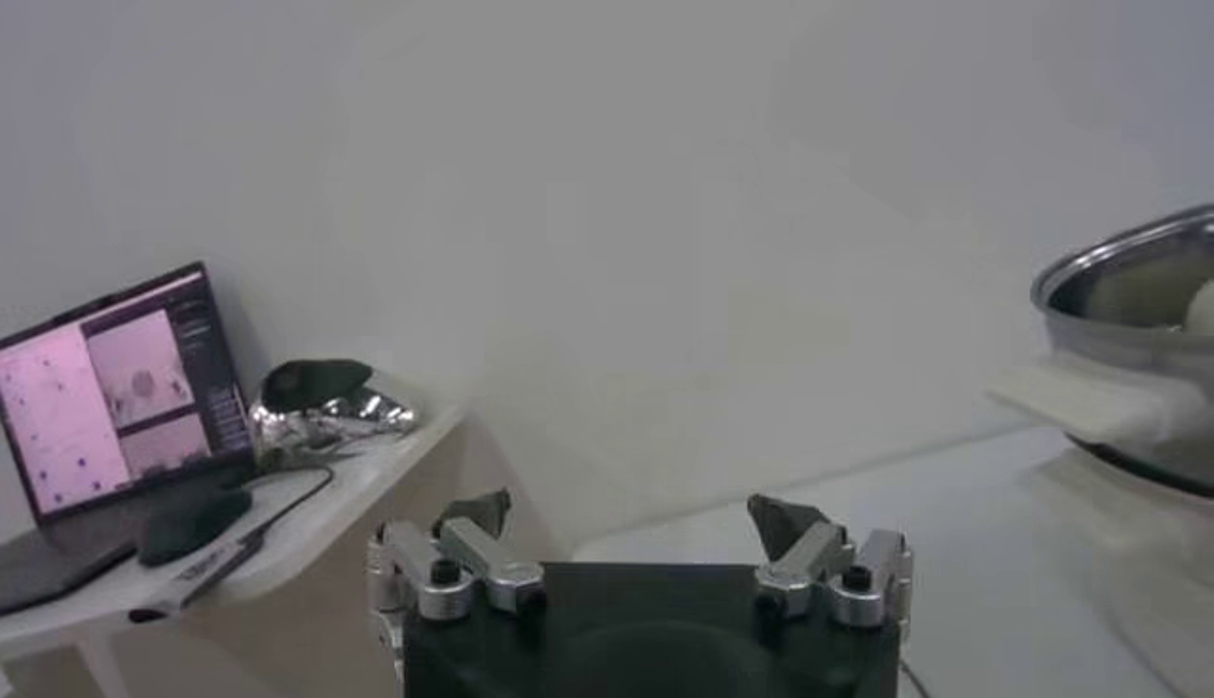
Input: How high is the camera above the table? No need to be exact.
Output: 35 centimetres
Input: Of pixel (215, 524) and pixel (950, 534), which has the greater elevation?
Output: Pixel (215, 524)
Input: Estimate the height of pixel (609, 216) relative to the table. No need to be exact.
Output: 35 centimetres
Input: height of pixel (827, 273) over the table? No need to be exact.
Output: 22 centimetres
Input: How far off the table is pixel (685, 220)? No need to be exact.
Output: 32 centimetres
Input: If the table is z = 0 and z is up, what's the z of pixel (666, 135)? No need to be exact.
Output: 40 centimetres
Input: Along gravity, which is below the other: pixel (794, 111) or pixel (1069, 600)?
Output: Pixel (1069, 600)
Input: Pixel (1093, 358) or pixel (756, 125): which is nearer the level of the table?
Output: Pixel (1093, 358)
